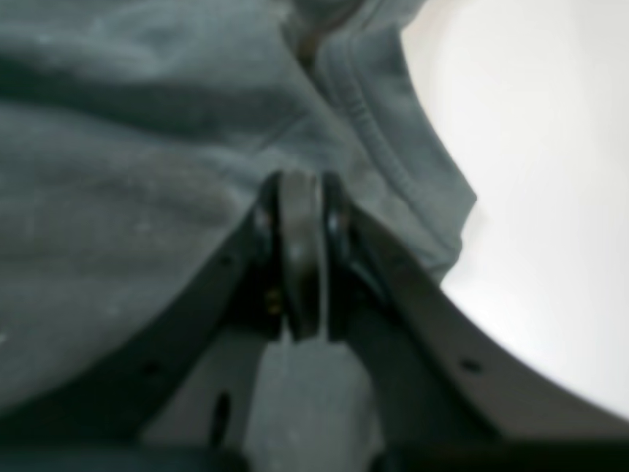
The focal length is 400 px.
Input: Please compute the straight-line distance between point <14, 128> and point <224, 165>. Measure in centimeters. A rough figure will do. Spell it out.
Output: Seven centimetres
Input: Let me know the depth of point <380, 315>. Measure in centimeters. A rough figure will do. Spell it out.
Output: Eight centimetres
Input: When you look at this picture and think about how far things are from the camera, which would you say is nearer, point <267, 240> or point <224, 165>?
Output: Point <267, 240>
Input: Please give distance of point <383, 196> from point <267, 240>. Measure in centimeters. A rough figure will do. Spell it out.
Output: Eight centimetres
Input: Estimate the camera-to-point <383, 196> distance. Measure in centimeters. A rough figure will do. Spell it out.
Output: Sixteen centimetres
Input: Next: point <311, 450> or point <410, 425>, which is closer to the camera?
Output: Point <410, 425>
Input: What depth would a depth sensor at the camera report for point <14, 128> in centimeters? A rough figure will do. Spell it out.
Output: Fourteen centimetres
